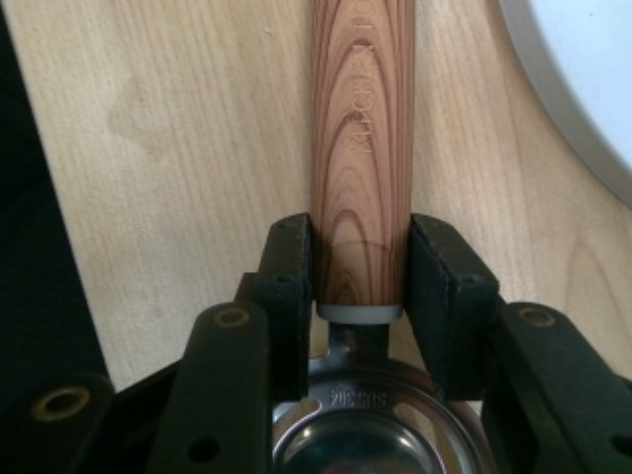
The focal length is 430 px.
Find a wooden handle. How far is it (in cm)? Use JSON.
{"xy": [362, 52], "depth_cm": 8.3}
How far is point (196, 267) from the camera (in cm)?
11.2
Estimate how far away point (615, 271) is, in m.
0.109
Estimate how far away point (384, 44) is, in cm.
8.3
